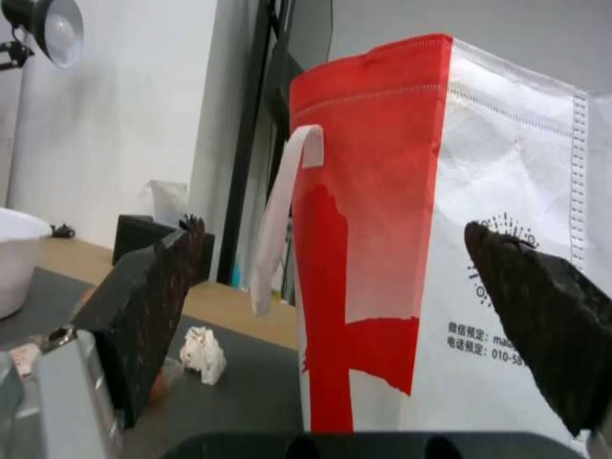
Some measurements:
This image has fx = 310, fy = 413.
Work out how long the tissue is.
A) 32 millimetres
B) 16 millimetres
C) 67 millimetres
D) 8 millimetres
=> C
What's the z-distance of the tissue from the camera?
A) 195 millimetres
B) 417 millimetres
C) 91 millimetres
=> B
